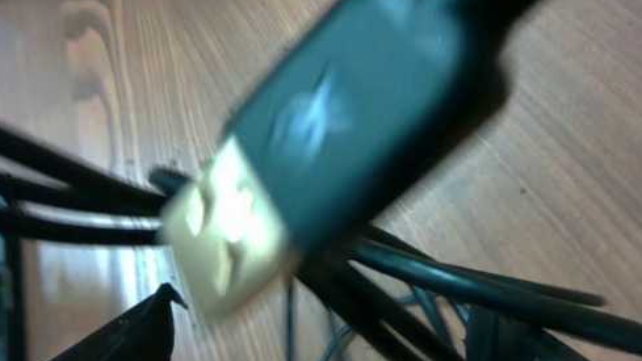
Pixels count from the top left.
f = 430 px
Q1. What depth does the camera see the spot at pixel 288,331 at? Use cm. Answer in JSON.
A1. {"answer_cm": 34.4}

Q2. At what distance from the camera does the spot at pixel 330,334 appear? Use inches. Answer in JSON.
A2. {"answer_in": 13.1}

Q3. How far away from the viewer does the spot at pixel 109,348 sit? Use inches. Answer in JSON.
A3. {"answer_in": 2.7}

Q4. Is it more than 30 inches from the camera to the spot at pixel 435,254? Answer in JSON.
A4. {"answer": false}

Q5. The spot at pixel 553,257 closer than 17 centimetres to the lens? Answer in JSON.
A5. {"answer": false}

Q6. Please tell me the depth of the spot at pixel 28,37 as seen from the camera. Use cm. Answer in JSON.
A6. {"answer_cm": 61.8}

